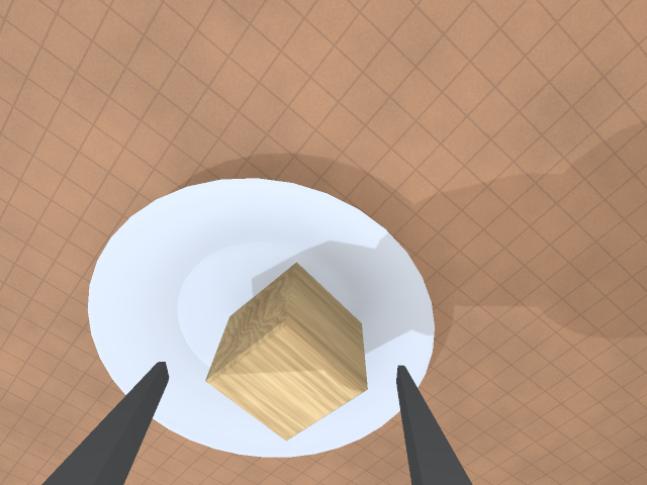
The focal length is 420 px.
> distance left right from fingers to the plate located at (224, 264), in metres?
Left 0.030 metres
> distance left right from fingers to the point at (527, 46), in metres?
Right 0.086 metres
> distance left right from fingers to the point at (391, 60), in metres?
Right 0.038 metres
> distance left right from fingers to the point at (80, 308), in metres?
Left 0.104 metres
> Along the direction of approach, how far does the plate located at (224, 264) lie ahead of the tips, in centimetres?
4.6 centimetres
